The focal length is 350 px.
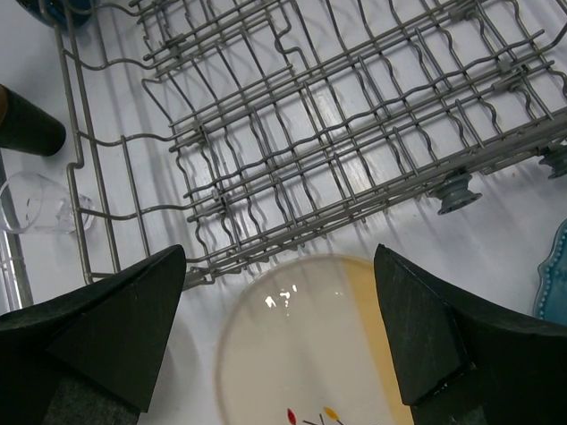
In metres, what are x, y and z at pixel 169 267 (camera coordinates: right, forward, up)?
(-0.043, 0.132, -0.020)

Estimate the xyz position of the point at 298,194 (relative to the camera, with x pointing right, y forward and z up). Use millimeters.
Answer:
(14, 340, 17)

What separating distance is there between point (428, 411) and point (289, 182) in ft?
0.890

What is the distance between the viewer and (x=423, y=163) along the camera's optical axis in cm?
31.3

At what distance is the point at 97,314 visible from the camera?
85 mm

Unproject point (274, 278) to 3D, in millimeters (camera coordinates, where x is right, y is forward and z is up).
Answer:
(-9, 329, -62)

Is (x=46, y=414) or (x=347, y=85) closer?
(x=46, y=414)

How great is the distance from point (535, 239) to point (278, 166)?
0.754ft

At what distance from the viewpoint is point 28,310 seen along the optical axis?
0.270ft

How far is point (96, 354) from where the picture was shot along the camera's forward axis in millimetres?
84

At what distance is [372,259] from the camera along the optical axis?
12.18 inches

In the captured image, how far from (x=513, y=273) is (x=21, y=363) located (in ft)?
1.037

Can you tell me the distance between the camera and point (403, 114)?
326 millimetres

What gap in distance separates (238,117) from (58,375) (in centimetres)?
33.2

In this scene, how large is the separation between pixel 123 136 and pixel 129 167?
0.035 m

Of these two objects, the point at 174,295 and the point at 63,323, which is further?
the point at 174,295

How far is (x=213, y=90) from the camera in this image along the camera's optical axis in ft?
1.287

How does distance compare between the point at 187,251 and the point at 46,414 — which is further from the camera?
the point at 187,251

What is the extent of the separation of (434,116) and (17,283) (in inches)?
19.65

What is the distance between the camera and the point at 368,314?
0.981 feet

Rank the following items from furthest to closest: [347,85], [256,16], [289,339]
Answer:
[256,16], [347,85], [289,339]

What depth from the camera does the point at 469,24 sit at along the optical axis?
324mm

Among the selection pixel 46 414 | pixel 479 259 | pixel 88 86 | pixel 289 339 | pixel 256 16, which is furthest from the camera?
pixel 88 86
